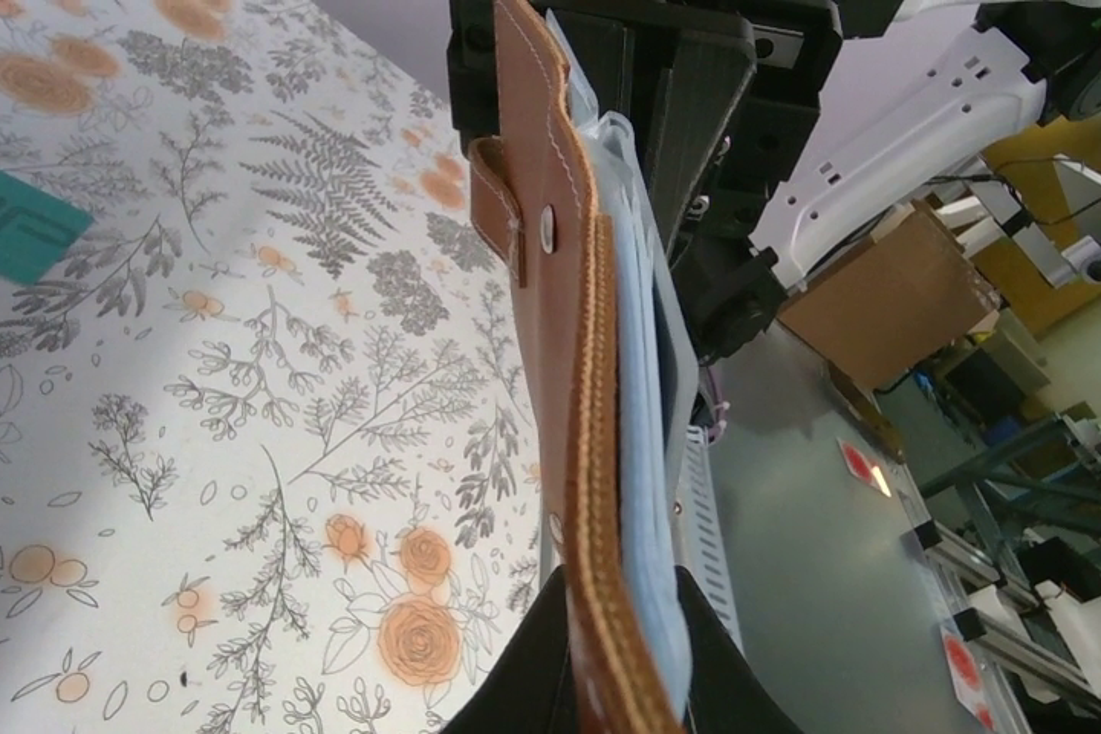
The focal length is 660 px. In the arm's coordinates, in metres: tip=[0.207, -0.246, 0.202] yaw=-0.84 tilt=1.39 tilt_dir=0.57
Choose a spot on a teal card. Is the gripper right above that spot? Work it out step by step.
Teal card: pixel (14, 228)
Where the gripper would land: below the picture
Gap right in the picture ≈ -0.170 m
Gap up in the picture ≈ 0.194 m
Picture right, in the arm's axes = (cos(yaw), sin(yaw)) = (cos(-0.84), sin(-0.84)) = (0.667, -0.745)
Picture up, in the arm's axes = (-sin(yaw), cos(yaw)) = (0.745, 0.667)
Move = gap right × picture right + gap up × picture up = -0.170 × (0.667, -0.745) + 0.194 × (0.745, 0.667) = (0.031, 0.256) m
New position = tip + move = (0.207, -0.246) + (0.031, 0.256) = (0.238, 0.010) m
Length of the move = √(0.031² + 0.256²) = 0.258 m
Lined up (within 0.02 m)? 0.258 ≥ 0.02, so no
